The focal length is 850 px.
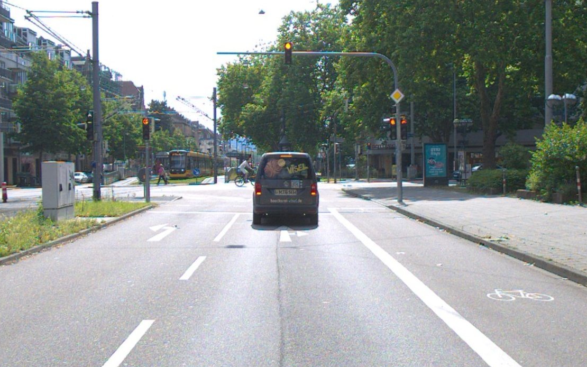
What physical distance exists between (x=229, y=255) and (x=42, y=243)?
11.7ft

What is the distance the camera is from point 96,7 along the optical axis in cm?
3329

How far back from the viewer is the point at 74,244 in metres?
16.8

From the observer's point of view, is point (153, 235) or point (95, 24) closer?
point (153, 235)

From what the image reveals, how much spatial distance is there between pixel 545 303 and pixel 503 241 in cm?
661

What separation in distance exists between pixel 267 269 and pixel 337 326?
448 cm

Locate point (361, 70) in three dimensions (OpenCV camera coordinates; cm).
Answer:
(425, -676, 5334)

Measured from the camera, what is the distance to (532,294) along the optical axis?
10445 millimetres

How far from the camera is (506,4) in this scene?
1785 inches

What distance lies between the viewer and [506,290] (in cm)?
1080

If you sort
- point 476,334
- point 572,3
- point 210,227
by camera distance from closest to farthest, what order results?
point 476,334 < point 210,227 < point 572,3

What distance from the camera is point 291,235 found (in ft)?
62.7

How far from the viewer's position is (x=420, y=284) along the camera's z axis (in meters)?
11.2

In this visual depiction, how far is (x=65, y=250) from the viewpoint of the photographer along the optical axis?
51.6ft

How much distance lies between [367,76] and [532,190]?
2477cm

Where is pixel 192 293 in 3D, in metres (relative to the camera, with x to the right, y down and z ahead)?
(-1.23, 1.28, 10.49)

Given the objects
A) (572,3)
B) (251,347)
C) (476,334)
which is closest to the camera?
(251,347)

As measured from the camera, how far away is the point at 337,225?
2267 cm

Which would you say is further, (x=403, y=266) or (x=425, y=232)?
(x=425, y=232)

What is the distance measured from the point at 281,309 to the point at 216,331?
1.41 m

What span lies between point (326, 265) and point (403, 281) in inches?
79.8

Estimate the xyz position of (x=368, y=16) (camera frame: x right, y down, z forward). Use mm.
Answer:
(4284, -9119, 48691)
